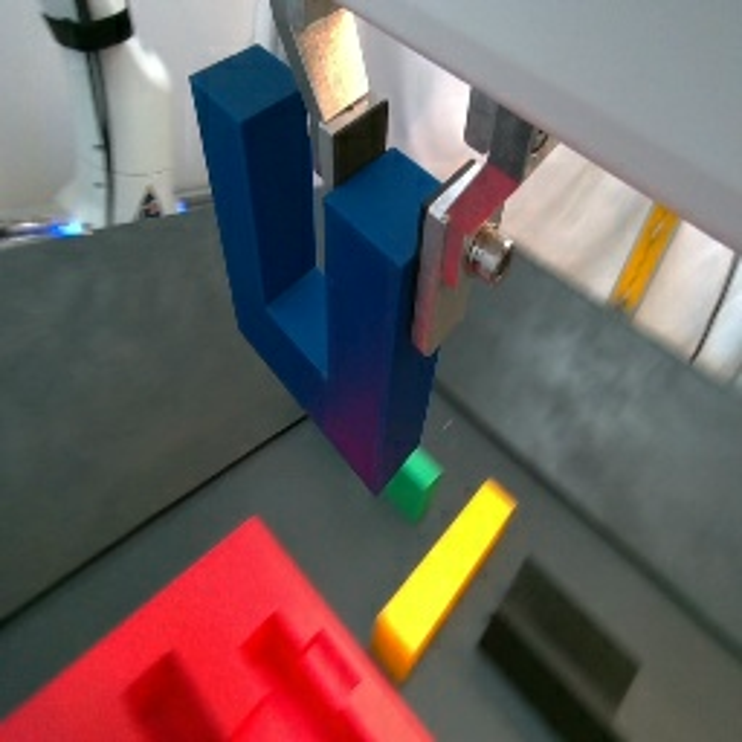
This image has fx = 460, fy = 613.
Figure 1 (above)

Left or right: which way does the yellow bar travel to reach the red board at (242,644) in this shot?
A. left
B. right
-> A
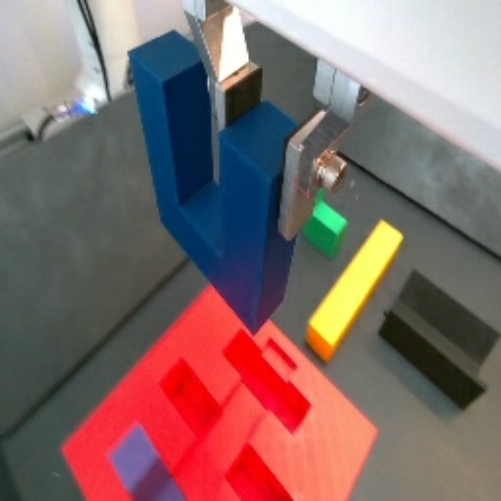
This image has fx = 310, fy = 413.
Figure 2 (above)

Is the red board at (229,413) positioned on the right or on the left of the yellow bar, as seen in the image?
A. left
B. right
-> A
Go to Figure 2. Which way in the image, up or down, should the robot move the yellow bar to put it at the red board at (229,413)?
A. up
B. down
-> B
